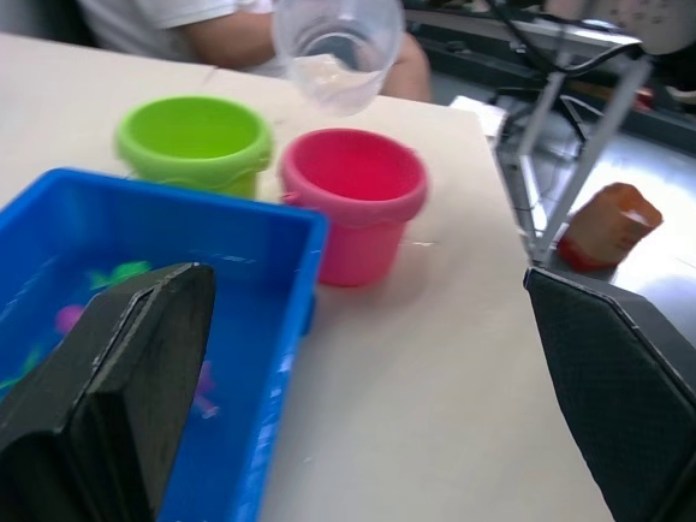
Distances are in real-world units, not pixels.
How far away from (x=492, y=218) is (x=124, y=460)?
484mm

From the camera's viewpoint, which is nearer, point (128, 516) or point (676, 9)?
point (128, 516)

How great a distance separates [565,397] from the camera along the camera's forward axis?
85mm

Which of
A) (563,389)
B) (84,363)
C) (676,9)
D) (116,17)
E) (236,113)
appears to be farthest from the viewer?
(116,17)

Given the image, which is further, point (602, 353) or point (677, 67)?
point (677, 67)

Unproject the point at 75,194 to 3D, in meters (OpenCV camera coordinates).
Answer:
(-0.192, -0.047, 0.330)

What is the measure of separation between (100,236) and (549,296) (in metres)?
0.343

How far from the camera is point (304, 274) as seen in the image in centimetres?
28.6

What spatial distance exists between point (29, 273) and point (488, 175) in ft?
1.580

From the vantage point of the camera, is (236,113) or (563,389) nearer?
(563,389)

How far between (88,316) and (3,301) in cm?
27.8

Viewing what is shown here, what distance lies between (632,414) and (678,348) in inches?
0.45

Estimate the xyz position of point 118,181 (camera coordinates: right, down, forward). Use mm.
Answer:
(-164, -57, 336)

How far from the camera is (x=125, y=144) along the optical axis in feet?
1.145

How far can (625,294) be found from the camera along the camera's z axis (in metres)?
0.076

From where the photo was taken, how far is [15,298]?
0.294 meters

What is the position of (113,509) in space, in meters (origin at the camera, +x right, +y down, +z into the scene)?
(-0.032, 0.034, 0.064)

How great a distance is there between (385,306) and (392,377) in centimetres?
6.9

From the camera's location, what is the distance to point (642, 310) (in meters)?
0.072

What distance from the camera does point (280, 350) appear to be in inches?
9.49

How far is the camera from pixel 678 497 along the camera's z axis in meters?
0.060

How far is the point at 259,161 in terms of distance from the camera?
0.375 meters

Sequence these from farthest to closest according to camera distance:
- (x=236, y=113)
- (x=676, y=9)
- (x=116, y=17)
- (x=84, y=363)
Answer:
(x=116, y=17)
(x=236, y=113)
(x=676, y=9)
(x=84, y=363)
